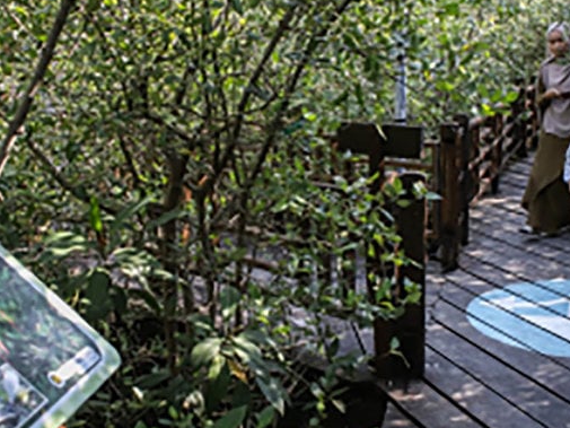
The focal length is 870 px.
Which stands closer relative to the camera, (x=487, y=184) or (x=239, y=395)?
(x=239, y=395)

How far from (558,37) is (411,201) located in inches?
123

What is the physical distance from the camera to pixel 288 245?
343 cm

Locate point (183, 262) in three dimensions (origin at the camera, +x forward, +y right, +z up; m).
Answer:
(2.84, -0.33, -0.16)

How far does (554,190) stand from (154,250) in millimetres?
4600

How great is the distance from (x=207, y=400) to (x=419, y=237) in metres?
2.07

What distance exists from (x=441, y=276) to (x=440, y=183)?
698mm

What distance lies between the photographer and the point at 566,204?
22.5ft

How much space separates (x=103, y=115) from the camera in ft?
8.85

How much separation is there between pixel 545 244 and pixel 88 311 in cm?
525

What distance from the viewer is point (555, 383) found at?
166 inches

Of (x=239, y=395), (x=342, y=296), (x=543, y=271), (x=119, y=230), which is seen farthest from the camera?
(x=543, y=271)

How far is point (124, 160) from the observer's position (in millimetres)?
3308

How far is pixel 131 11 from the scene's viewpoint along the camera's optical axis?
2743 mm

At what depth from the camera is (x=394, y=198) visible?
11.3ft

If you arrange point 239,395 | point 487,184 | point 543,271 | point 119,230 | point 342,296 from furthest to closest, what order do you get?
point 487,184, point 543,271, point 342,296, point 239,395, point 119,230

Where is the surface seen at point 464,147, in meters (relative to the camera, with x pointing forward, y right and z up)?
(6.44, 1.30, 0.48)

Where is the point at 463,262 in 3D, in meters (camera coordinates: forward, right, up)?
(6.25, 1.26, -0.35)

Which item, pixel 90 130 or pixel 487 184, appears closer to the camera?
pixel 90 130

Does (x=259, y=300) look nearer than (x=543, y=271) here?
Yes

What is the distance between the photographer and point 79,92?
2820mm

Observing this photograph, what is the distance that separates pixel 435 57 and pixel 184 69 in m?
0.99

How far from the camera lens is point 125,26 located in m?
2.74
